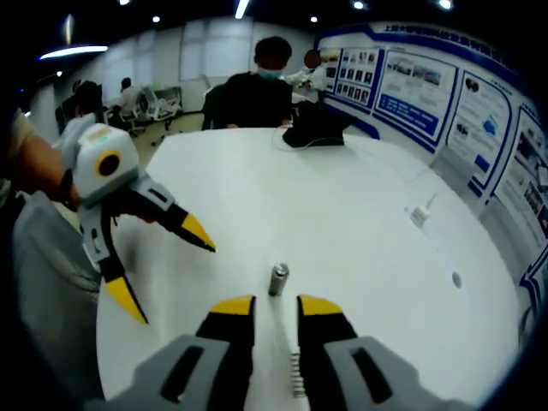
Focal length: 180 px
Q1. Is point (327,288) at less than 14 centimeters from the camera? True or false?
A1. False.

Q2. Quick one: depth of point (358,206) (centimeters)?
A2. ~32.6 centimeters.

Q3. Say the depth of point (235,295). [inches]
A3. ~7.1 inches.

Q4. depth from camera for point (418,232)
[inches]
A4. ~11.5 inches.

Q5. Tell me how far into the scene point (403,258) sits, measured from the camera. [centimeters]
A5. ~24.1 centimeters.

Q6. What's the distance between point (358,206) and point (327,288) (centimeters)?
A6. ~18.9 centimeters.

